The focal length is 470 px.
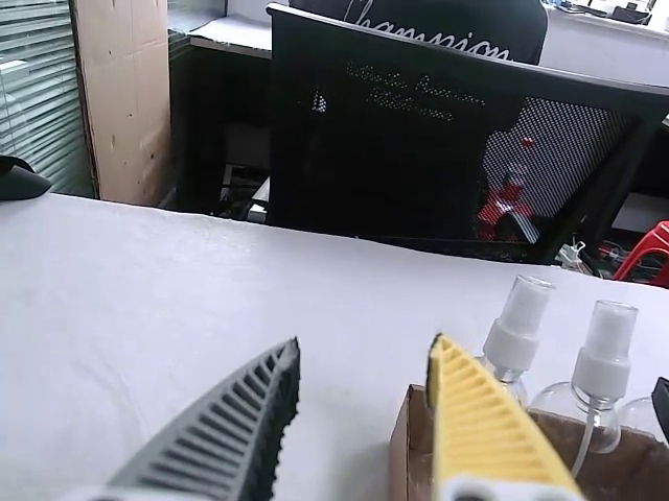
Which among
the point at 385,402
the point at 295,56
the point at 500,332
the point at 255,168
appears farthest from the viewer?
the point at 255,168

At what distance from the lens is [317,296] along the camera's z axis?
433 mm

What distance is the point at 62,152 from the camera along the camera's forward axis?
0.906 metres

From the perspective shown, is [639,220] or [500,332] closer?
[500,332]

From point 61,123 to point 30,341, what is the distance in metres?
0.696

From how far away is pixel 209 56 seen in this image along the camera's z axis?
1577 millimetres

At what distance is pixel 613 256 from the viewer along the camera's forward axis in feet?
7.631

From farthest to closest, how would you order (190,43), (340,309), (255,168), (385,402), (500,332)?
1. (255,168)
2. (190,43)
3. (340,309)
4. (385,402)
5. (500,332)

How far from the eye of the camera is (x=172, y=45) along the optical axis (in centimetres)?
132.9

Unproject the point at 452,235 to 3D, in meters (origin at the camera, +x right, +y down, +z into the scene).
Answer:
(0.169, -0.023, 0.677)

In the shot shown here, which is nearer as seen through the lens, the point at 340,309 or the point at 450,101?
the point at 340,309

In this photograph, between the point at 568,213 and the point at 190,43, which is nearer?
the point at 568,213

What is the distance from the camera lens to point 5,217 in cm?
45.9

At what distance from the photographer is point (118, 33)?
3.303ft

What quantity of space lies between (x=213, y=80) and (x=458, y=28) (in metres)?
1.102

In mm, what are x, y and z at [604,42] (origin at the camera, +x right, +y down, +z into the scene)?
(1216, -944, 2125)

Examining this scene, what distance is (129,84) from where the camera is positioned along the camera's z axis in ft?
3.623

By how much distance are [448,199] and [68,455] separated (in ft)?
1.688

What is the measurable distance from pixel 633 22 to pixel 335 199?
2.278 metres

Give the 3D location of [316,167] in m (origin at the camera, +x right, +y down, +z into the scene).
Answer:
(-0.025, -0.114, 0.637)

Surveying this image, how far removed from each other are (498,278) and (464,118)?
0.190 metres

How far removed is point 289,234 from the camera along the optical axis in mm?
523

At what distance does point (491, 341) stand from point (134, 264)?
0.331 m
